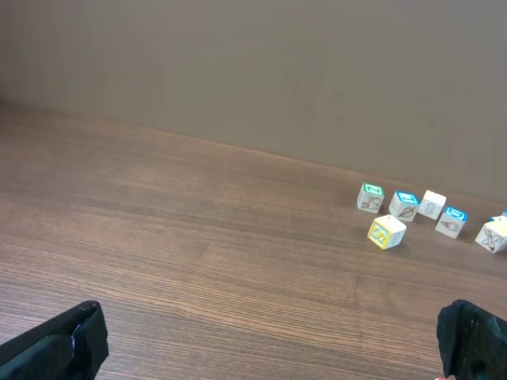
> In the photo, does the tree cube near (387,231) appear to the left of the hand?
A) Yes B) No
B) No
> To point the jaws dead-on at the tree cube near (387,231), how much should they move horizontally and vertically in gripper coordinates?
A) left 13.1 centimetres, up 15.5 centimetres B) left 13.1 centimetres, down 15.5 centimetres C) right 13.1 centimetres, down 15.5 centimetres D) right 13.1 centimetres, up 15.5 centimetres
C) right 13.1 centimetres, down 15.5 centimetres
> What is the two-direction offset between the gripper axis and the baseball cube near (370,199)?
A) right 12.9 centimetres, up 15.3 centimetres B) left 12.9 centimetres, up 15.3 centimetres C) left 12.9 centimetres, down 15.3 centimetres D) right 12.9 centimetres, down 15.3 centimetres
D) right 12.9 centimetres, down 15.3 centimetres
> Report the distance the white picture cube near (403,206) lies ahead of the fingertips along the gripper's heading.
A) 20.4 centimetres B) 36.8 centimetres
B) 36.8 centimetres
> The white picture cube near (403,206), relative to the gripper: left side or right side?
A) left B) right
B) right
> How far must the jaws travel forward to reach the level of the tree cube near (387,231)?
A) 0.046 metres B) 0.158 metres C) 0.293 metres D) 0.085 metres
C) 0.293 metres
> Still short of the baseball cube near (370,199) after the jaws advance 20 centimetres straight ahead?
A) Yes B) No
A) Yes
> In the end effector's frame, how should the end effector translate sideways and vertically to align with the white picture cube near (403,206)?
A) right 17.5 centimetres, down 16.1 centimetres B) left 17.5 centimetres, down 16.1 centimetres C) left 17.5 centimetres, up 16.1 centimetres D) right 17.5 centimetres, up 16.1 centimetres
A) right 17.5 centimetres, down 16.1 centimetres
